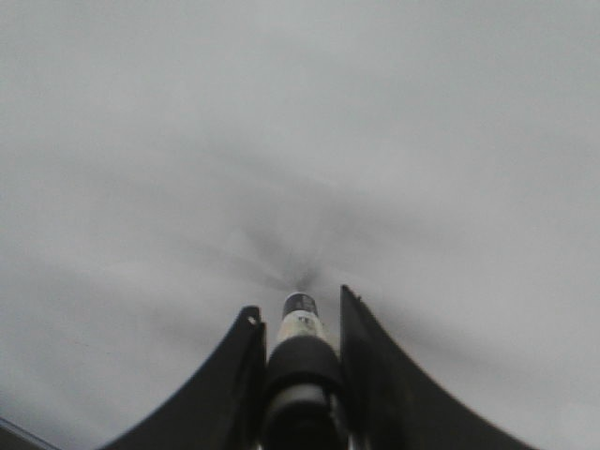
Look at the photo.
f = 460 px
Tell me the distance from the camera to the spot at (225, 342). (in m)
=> 0.096
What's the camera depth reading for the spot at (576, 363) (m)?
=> 0.201
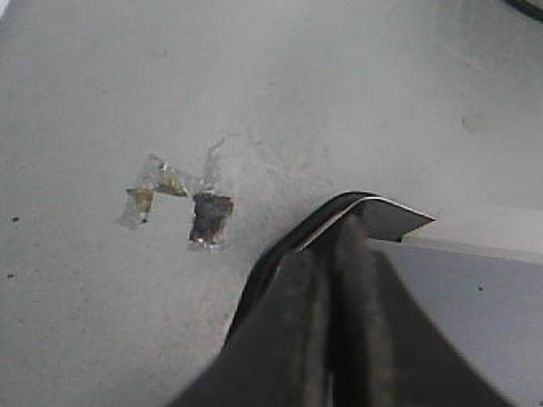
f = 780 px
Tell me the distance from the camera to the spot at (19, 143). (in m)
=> 1.002
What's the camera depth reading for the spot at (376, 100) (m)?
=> 1.115
